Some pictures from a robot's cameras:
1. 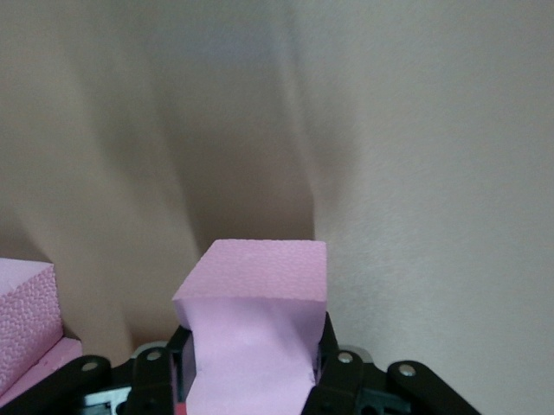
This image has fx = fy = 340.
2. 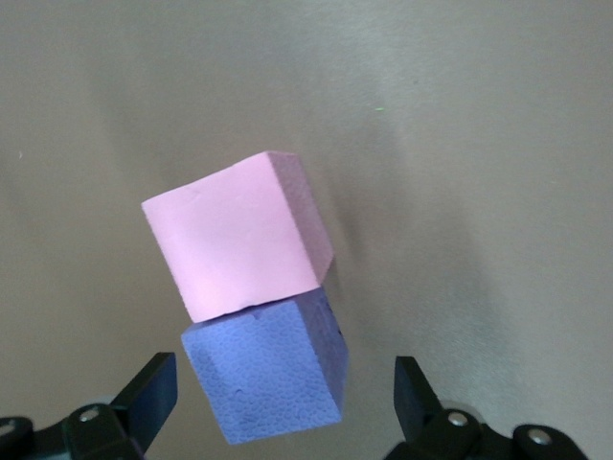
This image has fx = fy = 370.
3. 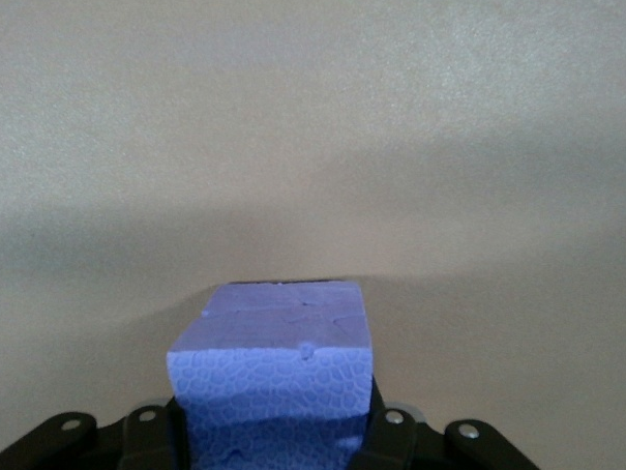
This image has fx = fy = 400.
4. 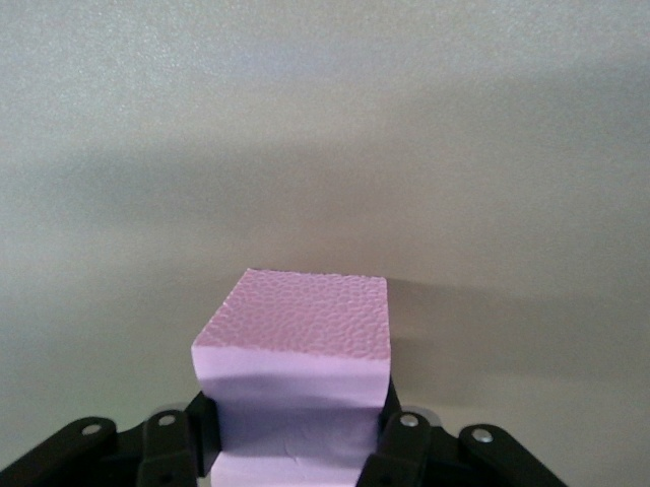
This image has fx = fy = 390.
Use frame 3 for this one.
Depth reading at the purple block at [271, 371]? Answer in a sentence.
From where the picture was taken, the purple block at [271, 371] is about 11.3 cm away.
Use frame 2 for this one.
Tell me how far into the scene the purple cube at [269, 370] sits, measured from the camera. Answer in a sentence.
From where the picture was taken, the purple cube at [269, 370] is about 16.6 cm away.
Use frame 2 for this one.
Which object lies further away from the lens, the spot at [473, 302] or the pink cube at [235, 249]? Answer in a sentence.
Comparing how far the spot at [473, 302] and the pink cube at [235, 249] are from the camera, the farther is the spot at [473, 302].
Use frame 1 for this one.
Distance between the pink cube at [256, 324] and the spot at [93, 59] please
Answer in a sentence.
The distance of the pink cube at [256, 324] from the spot at [93, 59] is about 16.7 cm.
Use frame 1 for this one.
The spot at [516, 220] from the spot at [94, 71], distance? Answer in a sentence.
From the spot at [516, 220] to the spot at [94, 71] it is 25.1 cm.
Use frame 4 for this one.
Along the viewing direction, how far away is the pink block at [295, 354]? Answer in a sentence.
Looking through the camera, the pink block at [295, 354] is about 11.2 cm away.
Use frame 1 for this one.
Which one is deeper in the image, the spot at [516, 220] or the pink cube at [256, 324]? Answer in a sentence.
Between the pink cube at [256, 324] and the spot at [516, 220], the one lying at greater depth is the spot at [516, 220].
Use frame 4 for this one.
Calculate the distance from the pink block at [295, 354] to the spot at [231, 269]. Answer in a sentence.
The Euclidean distance from the pink block at [295, 354] to the spot at [231, 269] measures 7.0 cm.
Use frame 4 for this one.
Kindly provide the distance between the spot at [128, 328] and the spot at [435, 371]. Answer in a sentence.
As the crow flies, the spot at [128, 328] to the spot at [435, 371] is 14.8 cm.
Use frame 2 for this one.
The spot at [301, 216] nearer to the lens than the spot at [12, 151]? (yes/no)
yes
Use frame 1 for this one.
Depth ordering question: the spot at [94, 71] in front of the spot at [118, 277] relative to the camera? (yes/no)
yes
